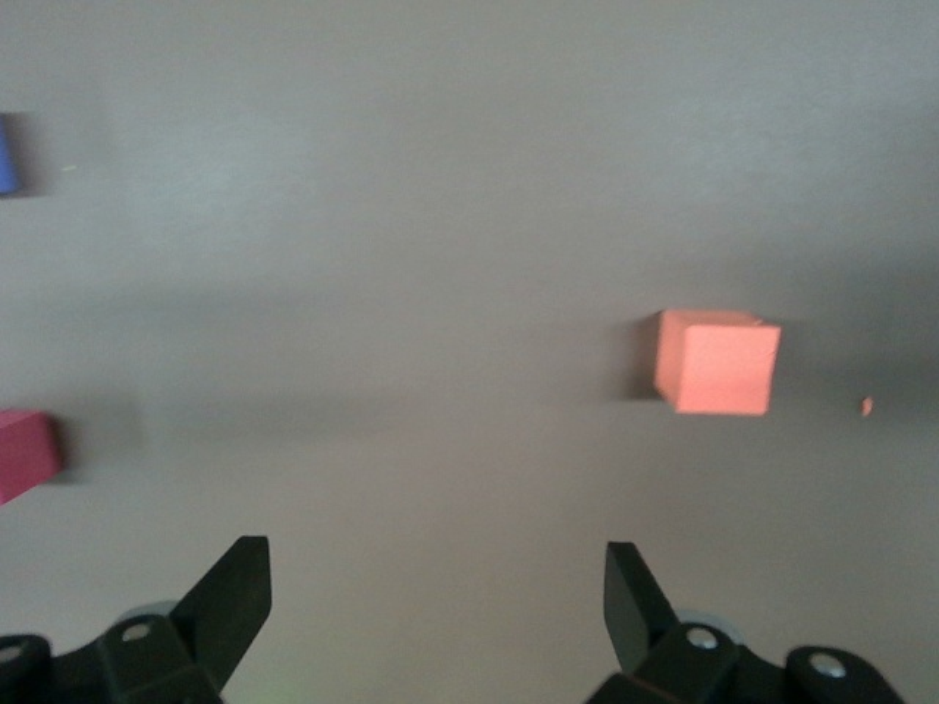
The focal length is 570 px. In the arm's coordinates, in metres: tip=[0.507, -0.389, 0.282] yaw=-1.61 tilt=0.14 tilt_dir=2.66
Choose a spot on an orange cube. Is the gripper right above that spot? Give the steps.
Orange cube: pixel (718, 363)
Going straight down, the gripper lands at: (482, 359)
Offset right in the image ≈ 0.157 m
Offset up in the image ≈ 0.011 m
Image right, in the arm's axes = (cos(yaw), sin(yaw)) = (cos(-1.61), sin(-1.61)) = (-0.039, -0.999)
Image up, in the arm's axes = (-sin(yaw), cos(yaw)) = (0.999, -0.039)
Move = offset right × image right + offset up × image up = 0.157 × (-0.039, -0.999) + 0.011 × (0.999, -0.039) = (0.005, -0.157) m
Target = tip + move = (0.507, -0.389) + (0.005, -0.157) = (0.512, -0.546) m
Distance to move = √(0.005² + (-0.157)²) = 0.157 m
Lined up (within 0.02 m)? 0.157 ≥ 0.02, so no
